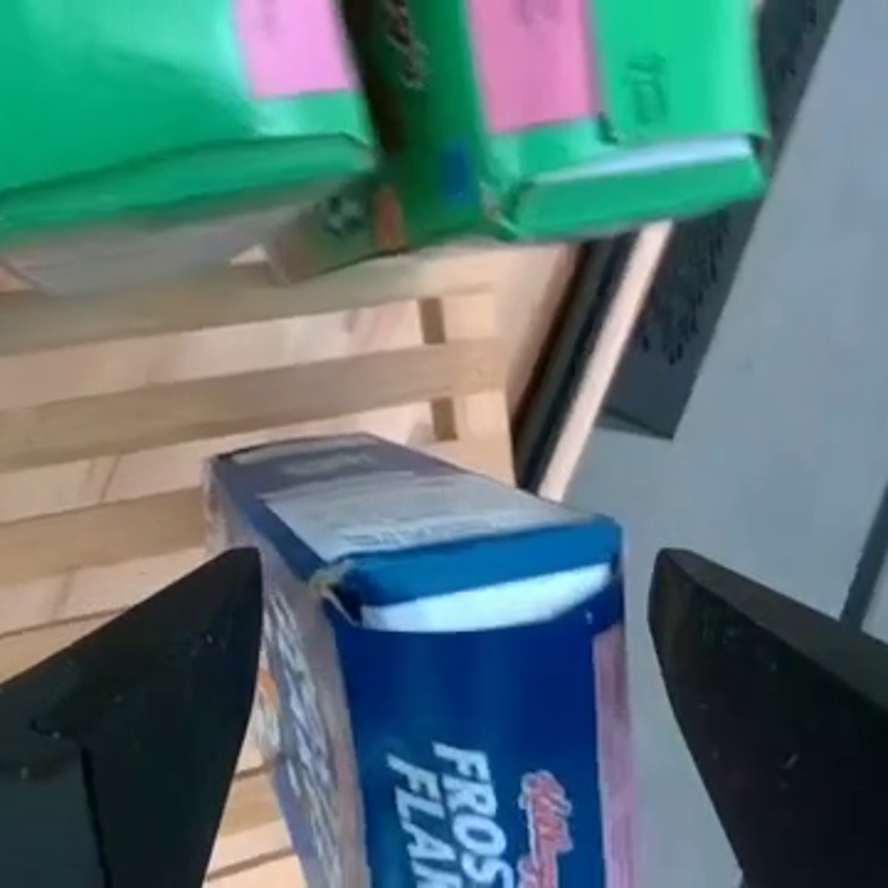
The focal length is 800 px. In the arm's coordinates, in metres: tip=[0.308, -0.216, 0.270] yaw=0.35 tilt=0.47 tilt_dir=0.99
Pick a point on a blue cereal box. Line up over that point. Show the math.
Blue cereal box: pixel (440, 652)
Going straight down, the gripper lands at: (460, 583)
Gap right in the image ≈ -0.012 m
Gap up in the image ≈ -0.002 m
Image right, in the arm's axes = (cos(yaw), sin(yaw)) = (cos(0.35), sin(0.35)) = (0.939, 0.343)
Image up, in the arm's axes = (-sin(yaw), cos(yaw)) = (-0.343, 0.939)
Move = gap right × image right + gap up × image up = -0.012 × (0.939, 0.343) + (-0.002) × (-0.343, 0.939) = (-0.011, -0.006) m
New position = tip + move = (0.308, -0.216) + (-0.011, -0.006) = (0.297, -0.222) m
Length of the move = √((-0.011)² + (-0.006)²) = 0.013 m
Already lined up (within 0.02 m)? 0.013 < 0.02, so yes
